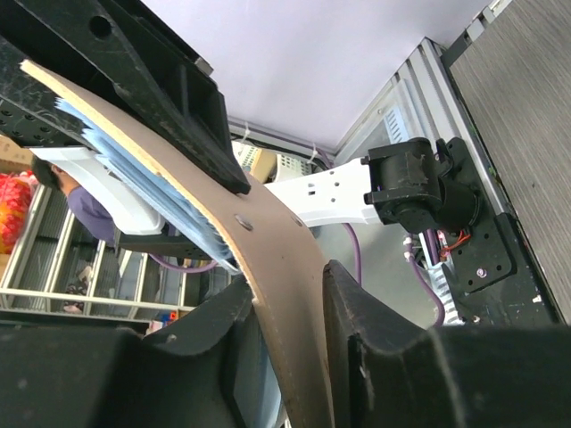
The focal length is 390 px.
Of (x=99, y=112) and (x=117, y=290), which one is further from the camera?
(x=117, y=290)

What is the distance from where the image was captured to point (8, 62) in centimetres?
14.5

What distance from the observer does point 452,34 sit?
0.609 m

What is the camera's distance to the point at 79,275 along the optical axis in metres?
3.540

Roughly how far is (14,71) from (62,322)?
12.880ft

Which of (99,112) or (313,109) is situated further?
(313,109)

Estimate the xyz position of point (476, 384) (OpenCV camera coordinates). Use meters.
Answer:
(0.016, 0.014, 0.030)

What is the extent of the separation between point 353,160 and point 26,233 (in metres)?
3.796

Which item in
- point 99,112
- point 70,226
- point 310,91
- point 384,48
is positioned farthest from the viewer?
point 70,226

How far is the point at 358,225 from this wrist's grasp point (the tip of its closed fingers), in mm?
548

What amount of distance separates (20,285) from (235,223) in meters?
3.914

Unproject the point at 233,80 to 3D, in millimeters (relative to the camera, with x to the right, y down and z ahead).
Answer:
(-88, -229, 669)

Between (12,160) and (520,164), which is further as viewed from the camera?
(12,160)

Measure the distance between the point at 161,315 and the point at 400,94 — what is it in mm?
3376

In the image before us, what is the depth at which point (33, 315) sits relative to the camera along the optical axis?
337.9 centimetres

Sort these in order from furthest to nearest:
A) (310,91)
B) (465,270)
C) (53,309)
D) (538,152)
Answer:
1. (53,309)
2. (310,91)
3. (465,270)
4. (538,152)

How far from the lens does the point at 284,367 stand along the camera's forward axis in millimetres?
96

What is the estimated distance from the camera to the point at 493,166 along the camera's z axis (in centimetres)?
46.8

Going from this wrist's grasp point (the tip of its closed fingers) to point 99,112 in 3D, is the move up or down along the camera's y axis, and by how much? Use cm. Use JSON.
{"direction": "up", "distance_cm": 5.0}

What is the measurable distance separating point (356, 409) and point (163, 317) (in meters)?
3.778

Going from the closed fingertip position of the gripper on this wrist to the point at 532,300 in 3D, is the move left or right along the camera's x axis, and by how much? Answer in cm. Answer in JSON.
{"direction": "right", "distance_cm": 24.2}

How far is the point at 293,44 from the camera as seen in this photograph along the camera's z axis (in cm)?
61.6

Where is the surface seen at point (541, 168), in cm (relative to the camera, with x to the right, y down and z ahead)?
(26.9, -4.7, 39.1)

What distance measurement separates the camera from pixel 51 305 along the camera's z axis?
333.6 cm

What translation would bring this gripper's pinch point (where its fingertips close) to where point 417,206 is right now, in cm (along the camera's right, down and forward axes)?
(12.9, -2.8, 23.3)

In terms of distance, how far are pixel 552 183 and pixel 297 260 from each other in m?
0.358

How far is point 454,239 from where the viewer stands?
0.464 m
